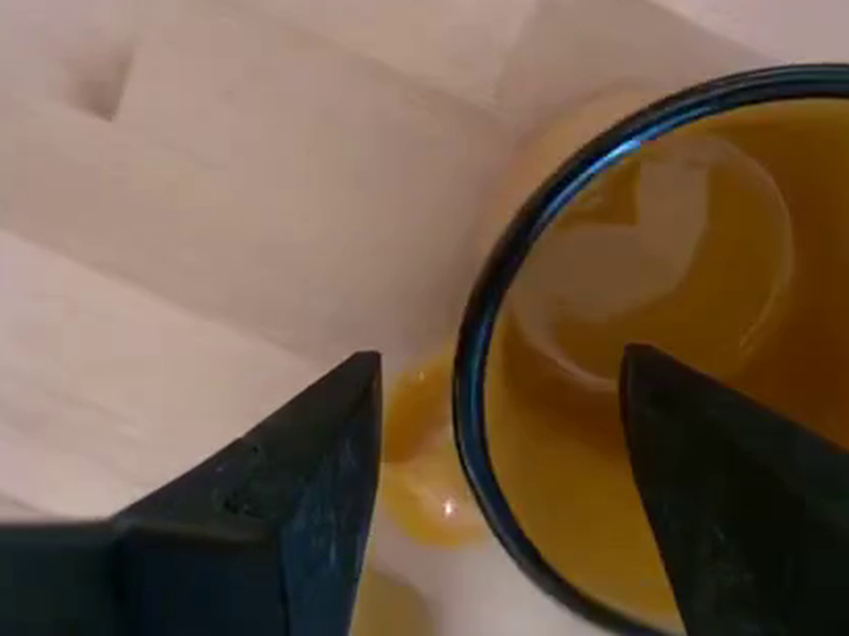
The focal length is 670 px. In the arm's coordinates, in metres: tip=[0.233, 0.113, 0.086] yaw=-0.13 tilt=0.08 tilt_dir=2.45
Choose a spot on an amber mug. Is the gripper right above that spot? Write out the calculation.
Amber mug: pixel (773, 327)
Spot straight below the gripper: (506, 379)
Error right in the image ≈ 0.079 m
Error up in the image ≈ -0.023 m, ignoring height (the point only appears above the landing spot because of the viewpoint)
Image right, in the arm's axes = (cos(yaw), sin(yaw)) = (cos(-0.13), sin(-0.13)) = (0.992, -0.130)
Image up, in the arm's axes = (-sin(yaw), cos(yaw)) = (0.130, 0.992)
Move = error right × image right + error up × image up = 0.079 × (0.992, -0.130) + (-0.023) × (0.130, 0.992) = (0.075, -0.033) m
Target = tip + move = (0.233, 0.113) + (0.075, -0.033) = (0.308, 0.080) m
Distance to move = √(0.075² + (-0.033)²) = 0.082 m
Lined up (within 0.02 m)? 0.082 ≥ 0.02, so no
